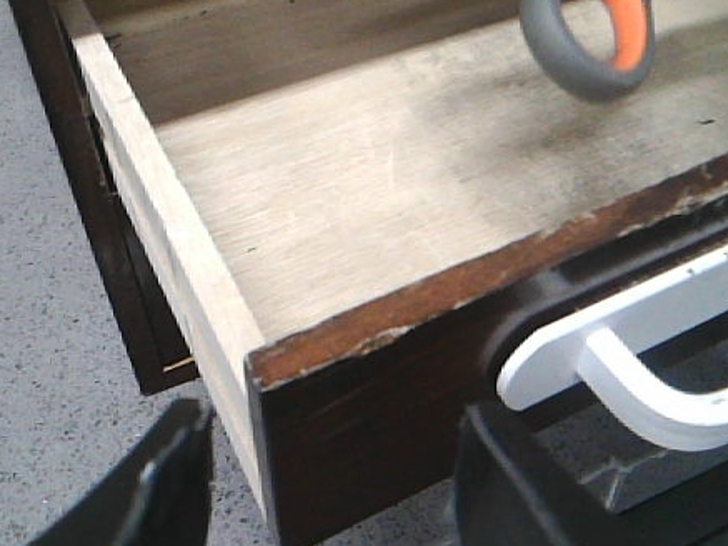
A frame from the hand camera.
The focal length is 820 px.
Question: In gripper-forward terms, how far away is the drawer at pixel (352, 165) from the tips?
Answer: 7.6 inches

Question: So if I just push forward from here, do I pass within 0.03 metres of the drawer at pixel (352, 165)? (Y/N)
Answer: Y

